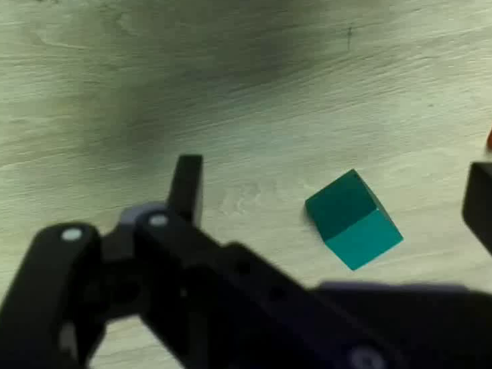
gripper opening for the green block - 53mm.
